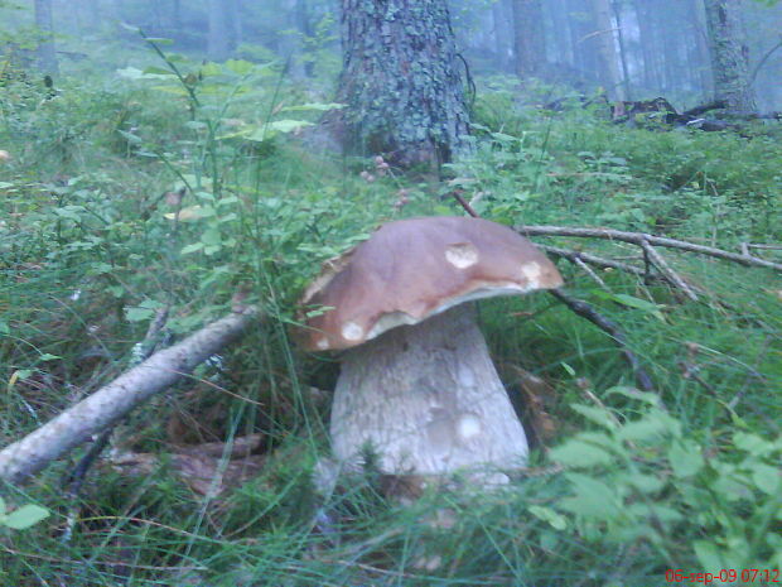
Q: The white mushroom stem at x=425, y=402 width?
A: ~4.1 inches.
Q: How long does the brown mushroom cap at x=419, y=277 measure from end to end?
A: ~5.8 inches.
Q: Is it the dead stick at x=593, y=318 or the brown mushroom cap at x=419, y=277 that's farther from the camera?
A: The dead stick.
Q: Guess the length of the mushroom at x=423, y=345.
A: ~6.5 inches.
